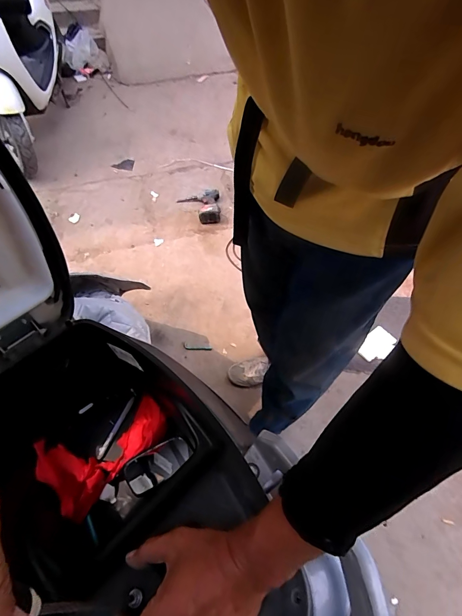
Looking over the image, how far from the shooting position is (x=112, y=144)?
2134 millimetres

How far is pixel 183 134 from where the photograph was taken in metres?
2.238

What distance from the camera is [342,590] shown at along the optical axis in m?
0.369

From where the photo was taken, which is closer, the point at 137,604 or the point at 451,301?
the point at 451,301

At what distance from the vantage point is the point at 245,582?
0.310 meters

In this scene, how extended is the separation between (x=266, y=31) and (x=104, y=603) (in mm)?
521

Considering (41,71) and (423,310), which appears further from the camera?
(41,71)

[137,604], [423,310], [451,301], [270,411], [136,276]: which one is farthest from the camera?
[136,276]

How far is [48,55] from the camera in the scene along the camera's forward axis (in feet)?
6.550

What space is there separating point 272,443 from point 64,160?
2139 mm

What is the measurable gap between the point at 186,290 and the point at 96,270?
0.448m

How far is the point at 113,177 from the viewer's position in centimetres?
194.0

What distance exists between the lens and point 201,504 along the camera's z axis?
38.7cm

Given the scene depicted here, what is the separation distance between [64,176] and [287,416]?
1.828 metres

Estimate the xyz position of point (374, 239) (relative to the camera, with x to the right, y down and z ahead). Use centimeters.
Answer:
(20.5, -9.9, 47.4)

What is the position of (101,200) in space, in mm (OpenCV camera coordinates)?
(-712, -591, 1823)

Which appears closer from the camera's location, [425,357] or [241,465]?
[425,357]

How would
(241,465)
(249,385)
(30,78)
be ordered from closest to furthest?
(241,465) < (249,385) < (30,78)

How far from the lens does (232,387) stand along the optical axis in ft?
3.960

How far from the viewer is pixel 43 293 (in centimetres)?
63.8

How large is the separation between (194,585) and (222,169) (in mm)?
2042

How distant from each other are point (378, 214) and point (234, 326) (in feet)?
3.145

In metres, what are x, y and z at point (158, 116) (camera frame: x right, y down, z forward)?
(-0.506, -1.339, 2.315)
